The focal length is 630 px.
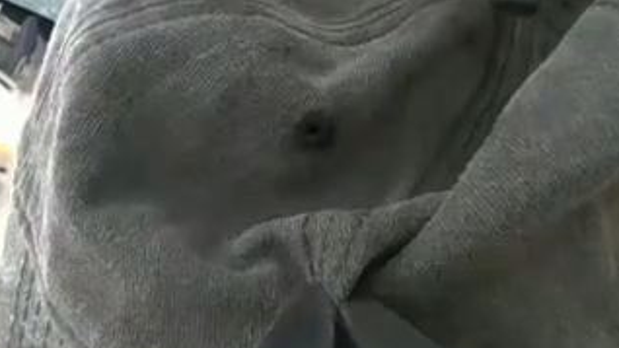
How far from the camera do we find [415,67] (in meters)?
0.135

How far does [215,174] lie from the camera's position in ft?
0.420

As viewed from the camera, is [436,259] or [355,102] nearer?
[436,259]

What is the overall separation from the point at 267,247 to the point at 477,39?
0.215 feet

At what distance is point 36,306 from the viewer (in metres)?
0.122

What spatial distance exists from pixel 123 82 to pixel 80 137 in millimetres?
14

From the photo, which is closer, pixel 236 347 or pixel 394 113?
pixel 236 347

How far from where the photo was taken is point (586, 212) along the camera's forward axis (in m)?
0.122

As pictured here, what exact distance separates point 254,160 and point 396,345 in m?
0.059

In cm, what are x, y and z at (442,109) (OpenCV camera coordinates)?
(2.8, -1.4, 13.8)

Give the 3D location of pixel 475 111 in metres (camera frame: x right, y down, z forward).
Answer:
(0.036, -0.013, 0.140)

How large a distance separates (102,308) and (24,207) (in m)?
0.034

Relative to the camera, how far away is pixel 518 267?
0.386 feet

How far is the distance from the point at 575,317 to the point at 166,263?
0.257 feet

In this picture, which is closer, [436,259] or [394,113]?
[436,259]

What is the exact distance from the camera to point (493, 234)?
112 mm

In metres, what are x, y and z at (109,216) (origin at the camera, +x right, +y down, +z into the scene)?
(-0.039, 0.008, 0.120)

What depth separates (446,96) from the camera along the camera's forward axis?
13.8 cm

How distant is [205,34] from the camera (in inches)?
5.22

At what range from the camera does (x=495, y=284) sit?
11.7 cm
